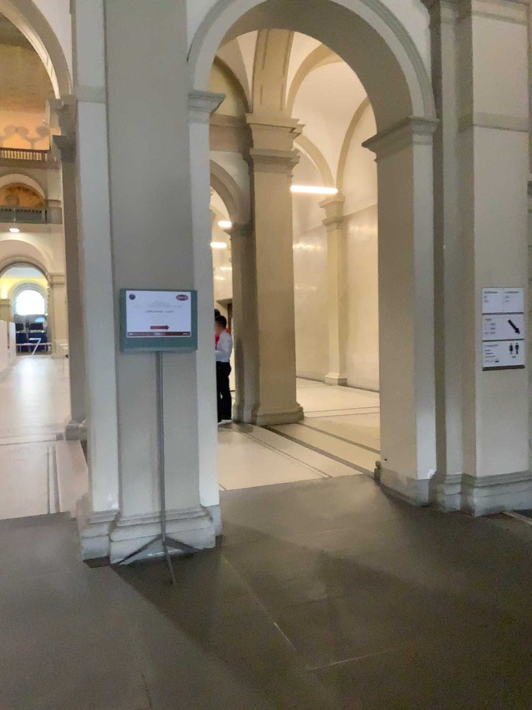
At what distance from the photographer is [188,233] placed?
418cm

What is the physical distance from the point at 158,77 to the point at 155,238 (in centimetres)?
108

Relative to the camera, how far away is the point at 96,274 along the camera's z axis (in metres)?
4.17

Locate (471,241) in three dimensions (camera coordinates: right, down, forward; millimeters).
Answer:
(1662, -853, 4785)

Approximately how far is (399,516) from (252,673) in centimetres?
229

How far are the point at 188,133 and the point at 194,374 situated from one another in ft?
5.57

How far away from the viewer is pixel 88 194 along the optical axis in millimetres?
4125

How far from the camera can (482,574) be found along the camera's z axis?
3592 millimetres

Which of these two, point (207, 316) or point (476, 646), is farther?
point (207, 316)

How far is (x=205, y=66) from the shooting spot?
427 centimetres

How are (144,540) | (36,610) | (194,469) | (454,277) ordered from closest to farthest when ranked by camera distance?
(36,610), (144,540), (194,469), (454,277)

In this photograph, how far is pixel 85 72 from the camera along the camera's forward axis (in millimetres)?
4082

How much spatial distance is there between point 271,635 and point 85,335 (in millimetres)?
2392

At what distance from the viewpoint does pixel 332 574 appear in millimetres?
3637

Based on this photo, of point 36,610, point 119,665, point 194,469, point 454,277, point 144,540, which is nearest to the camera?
point 119,665

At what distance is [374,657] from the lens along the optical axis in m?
2.74

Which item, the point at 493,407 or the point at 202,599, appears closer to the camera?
the point at 202,599

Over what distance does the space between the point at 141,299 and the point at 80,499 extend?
77.0 inches

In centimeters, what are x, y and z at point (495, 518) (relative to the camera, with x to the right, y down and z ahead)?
(178, 132, 457)

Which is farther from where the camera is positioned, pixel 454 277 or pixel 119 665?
pixel 454 277

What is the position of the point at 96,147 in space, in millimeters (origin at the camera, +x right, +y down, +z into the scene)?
(-1164, -1387, 4117)

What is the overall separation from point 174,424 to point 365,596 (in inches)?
66.7

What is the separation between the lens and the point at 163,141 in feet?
13.3
